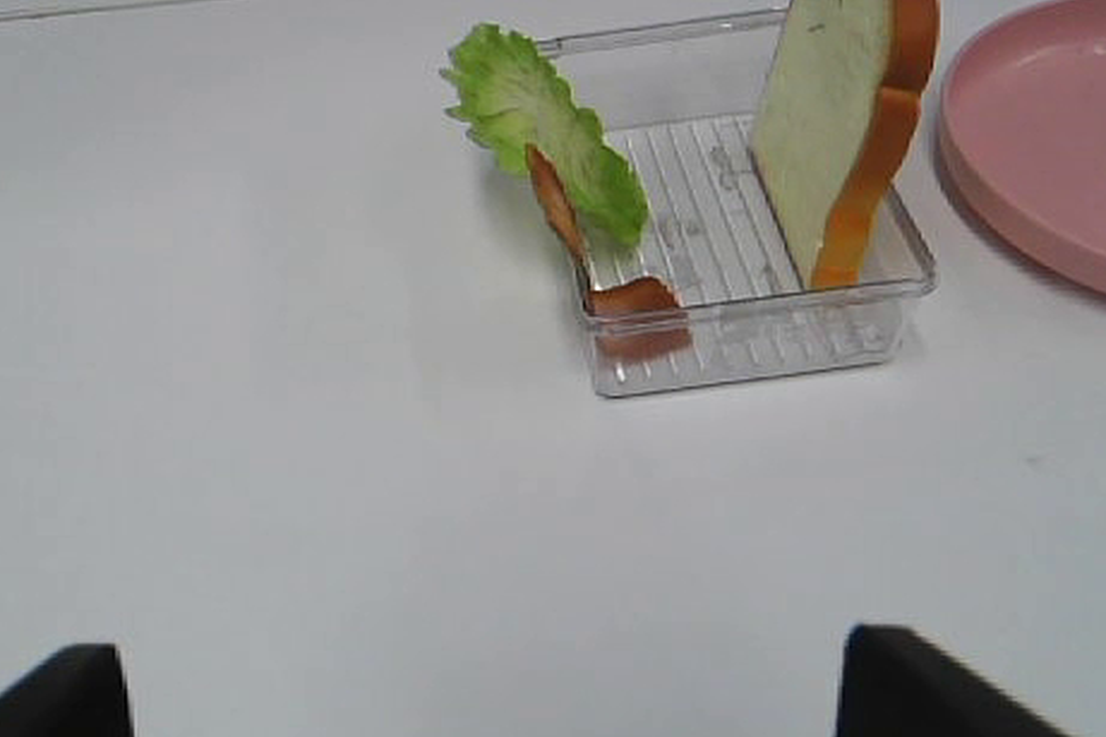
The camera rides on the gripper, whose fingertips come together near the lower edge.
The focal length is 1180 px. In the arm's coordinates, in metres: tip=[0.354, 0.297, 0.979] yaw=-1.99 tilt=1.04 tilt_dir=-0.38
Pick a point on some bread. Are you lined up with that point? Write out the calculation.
Bread: at (850, 73)
Where the gripper would land if it went straight down: below the image
Gap right in the image ≈ 0.136 m
Gap up in the image ≈ 0.330 m
Image right, in the arm's axes = (cos(yaw), sin(yaw)) = (cos(-1.99), sin(-1.99)) = (-0.407, -0.913)
Image up, in the arm's axes = (-sin(yaw), cos(yaw)) = (0.913, -0.407)
Move = gap right × image right + gap up × image up = 0.136 × (-0.407, -0.913) + 0.330 × (0.913, -0.407) = (0.246, -0.258) m
New position = tip + move = (0.354, 0.297) + (0.246, -0.258) = (0.600, 0.039) m
Distance to move = √(0.246² + (-0.258)²) = 0.356 m
Lined up (within 0.02 m)? 0.356 ≥ 0.02, so no
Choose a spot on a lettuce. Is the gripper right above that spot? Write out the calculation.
Lettuce: at (514, 97)
Where the gripper would land if it went straight down: below the image
Gap right in the image ≈ 0.010 m
Gap up in the image ≈ 0.371 m
Image right, in the arm's axes = (cos(yaw), sin(yaw)) = (cos(-1.99), sin(-1.99)) = (-0.407, -0.913)
Image up, in the arm's axes = (-sin(yaw), cos(yaw)) = (0.913, -0.407)
Move = gap right × image right + gap up × image up = 0.010 × (-0.407, -0.913) + 0.371 × (0.913, -0.407) = (0.335, -0.160) m
New position = tip + move = (0.354, 0.297) + (0.335, -0.160) = (0.689, 0.137) m
Distance to move = √(0.335² + (-0.160)²) = 0.371 m
Lined up (within 0.02 m)? 0.371 ≥ 0.02, so no
